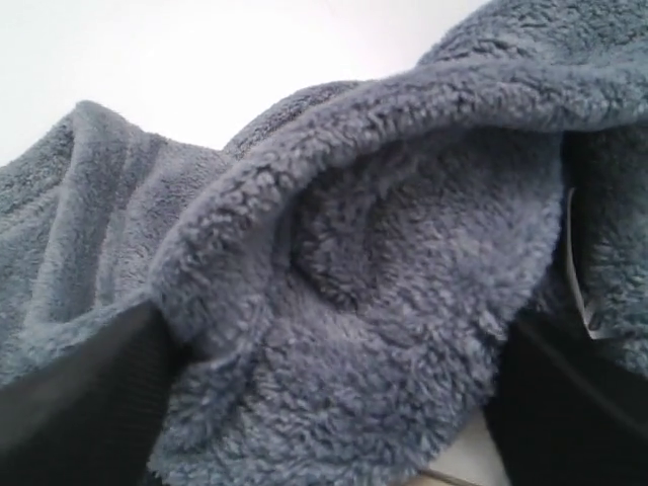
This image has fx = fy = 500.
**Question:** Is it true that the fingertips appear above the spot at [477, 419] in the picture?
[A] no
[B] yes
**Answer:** [B] yes

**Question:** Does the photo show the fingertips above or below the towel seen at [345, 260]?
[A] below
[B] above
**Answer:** [A] below

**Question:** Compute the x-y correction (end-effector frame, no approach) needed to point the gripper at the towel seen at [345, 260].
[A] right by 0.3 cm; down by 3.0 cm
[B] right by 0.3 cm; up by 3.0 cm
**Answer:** [B] right by 0.3 cm; up by 3.0 cm

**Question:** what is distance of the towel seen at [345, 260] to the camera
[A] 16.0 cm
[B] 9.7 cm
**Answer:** [B] 9.7 cm

